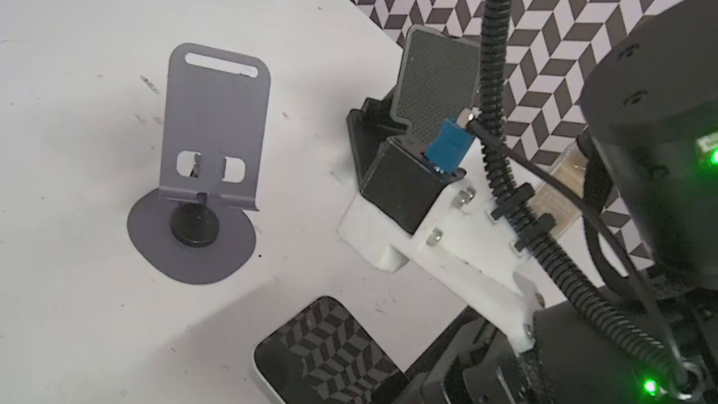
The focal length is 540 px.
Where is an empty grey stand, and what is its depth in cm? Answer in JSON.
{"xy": [214, 118], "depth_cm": 32.2}
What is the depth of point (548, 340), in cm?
20.0
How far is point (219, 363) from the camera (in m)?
0.334
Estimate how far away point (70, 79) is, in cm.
42.7
